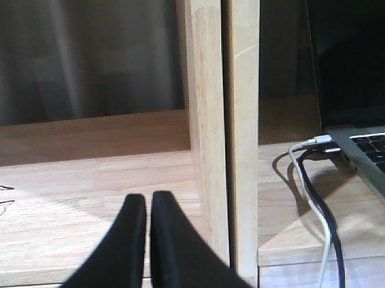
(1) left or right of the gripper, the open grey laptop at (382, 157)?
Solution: right
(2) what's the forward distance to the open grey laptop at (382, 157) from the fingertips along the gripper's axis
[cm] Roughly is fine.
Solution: 25
